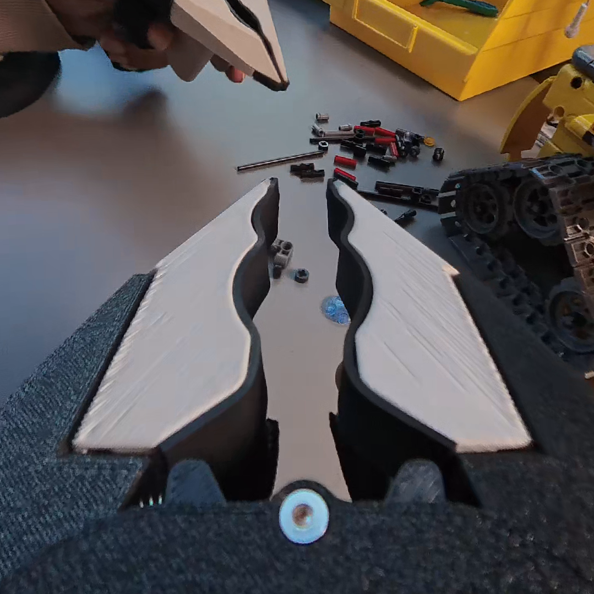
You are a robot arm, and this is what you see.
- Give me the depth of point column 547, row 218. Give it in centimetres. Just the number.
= 21.1
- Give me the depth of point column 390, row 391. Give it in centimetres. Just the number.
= 7.3
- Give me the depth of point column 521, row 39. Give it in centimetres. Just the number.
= 34.5
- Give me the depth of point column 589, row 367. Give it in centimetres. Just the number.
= 20.1
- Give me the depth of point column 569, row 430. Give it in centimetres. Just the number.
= 6.8
